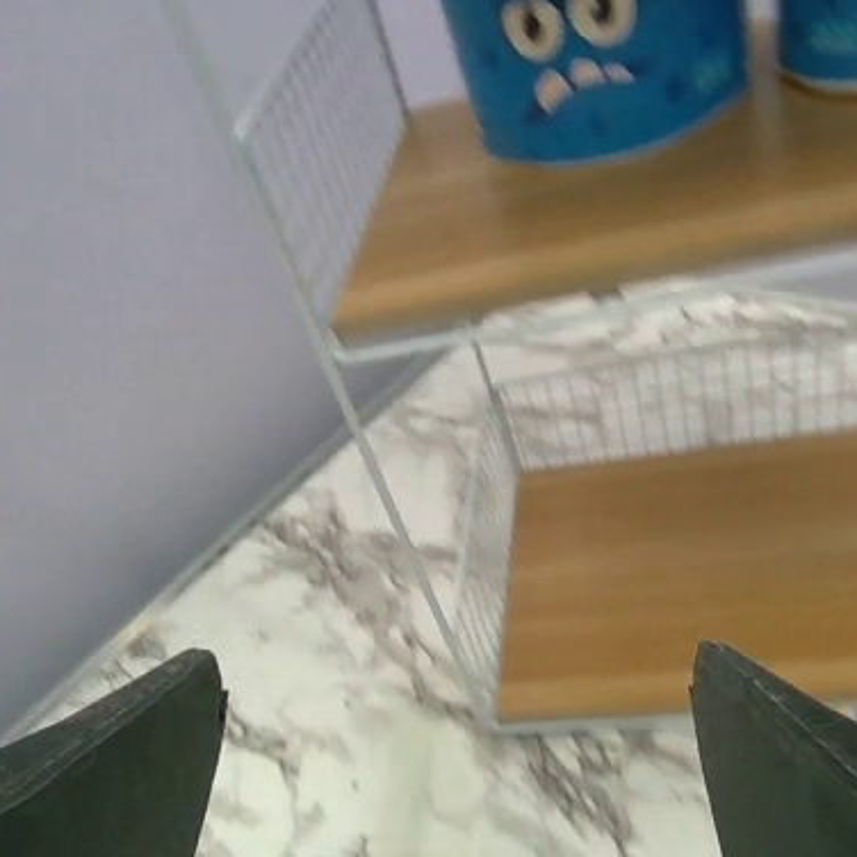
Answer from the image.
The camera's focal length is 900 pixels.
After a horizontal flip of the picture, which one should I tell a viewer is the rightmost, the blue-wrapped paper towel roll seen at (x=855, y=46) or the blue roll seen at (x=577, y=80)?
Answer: the blue roll
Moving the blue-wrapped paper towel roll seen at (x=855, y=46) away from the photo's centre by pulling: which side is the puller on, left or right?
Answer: right
